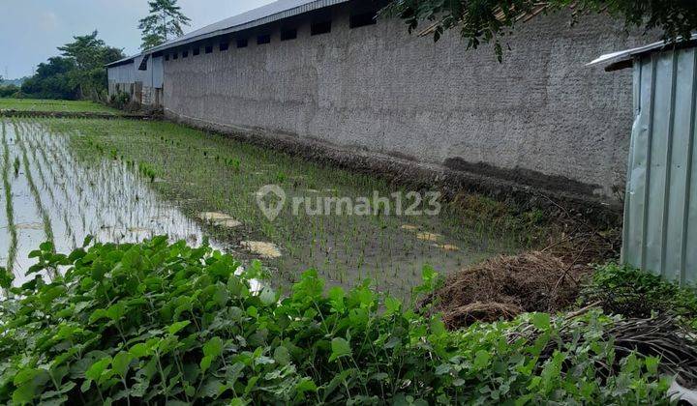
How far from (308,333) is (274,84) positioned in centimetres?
1333

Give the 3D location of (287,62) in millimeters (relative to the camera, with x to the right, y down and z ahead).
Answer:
(-1389, -3233, 14305)

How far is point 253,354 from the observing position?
1975mm

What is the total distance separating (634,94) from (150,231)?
5.20 m

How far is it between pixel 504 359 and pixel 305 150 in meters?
11.3

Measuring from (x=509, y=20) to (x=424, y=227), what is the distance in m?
4.99

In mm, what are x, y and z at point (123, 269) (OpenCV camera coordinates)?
(-827, 244, 2291)

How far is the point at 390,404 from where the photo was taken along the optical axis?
2092 mm

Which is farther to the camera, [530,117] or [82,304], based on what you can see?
[530,117]

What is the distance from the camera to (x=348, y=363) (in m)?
2.20

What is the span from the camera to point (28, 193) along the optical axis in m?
9.34

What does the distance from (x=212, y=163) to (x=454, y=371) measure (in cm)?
1100

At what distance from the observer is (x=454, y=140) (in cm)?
902

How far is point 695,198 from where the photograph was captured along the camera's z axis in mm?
4309

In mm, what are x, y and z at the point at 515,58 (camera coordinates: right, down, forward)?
(2098, -1819, 7832)

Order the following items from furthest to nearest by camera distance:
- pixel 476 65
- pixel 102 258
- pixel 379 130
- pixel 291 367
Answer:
pixel 379 130 > pixel 476 65 > pixel 102 258 > pixel 291 367

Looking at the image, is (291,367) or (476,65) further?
(476,65)

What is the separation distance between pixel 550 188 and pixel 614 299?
3635 millimetres

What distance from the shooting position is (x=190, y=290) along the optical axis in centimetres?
231

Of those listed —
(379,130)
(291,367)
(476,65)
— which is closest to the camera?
(291,367)

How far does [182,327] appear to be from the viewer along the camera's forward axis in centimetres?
199

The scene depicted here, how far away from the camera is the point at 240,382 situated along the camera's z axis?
6.77ft

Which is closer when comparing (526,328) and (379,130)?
(526,328)
